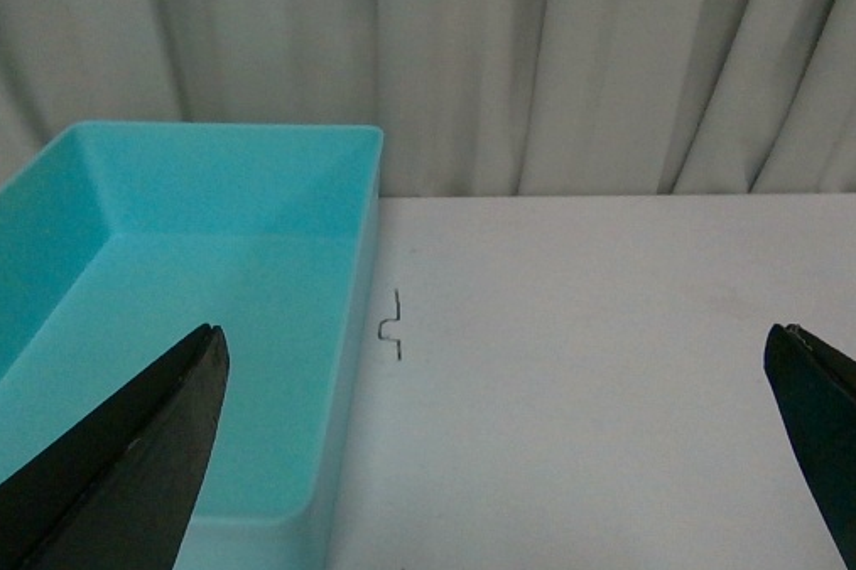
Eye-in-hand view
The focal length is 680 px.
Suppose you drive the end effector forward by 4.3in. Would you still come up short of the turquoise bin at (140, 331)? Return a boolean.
True
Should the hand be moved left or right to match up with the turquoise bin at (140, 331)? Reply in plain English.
With respect to the fingers, the turquoise bin at (140, 331) is located on the left.
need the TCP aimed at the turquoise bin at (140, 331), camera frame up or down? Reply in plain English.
The gripper, to aim squarely at the turquoise bin at (140, 331), must move in the image down.
